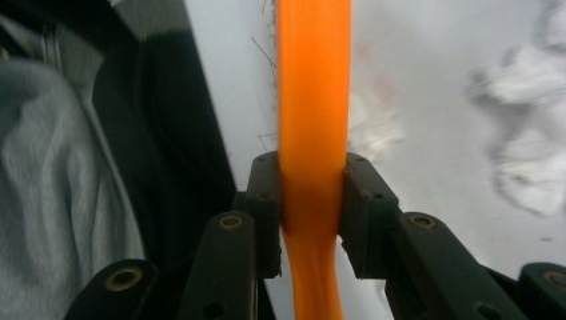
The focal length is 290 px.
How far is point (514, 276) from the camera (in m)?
0.148
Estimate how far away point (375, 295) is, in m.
0.164
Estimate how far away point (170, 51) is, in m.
0.277
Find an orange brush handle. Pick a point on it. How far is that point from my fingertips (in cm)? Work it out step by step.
Where the fingertips would meet: at (305, 176), depth: about 11.2 cm
Orange brush handle: at (313, 20), depth: about 8.0 cm
Forward = object depth - fingertip depth = 8.0 - 11.2 = -3.2 cm
Right of the fingertips: about 0.0 cm
Down from the fingertips: about -4.5 cm
Total distance = sqrt(forward^2 + right^2 + down^2) = sqrt((-3.2)^2 + 0.0^2 + (-4.5)^2) = 5.5 cm
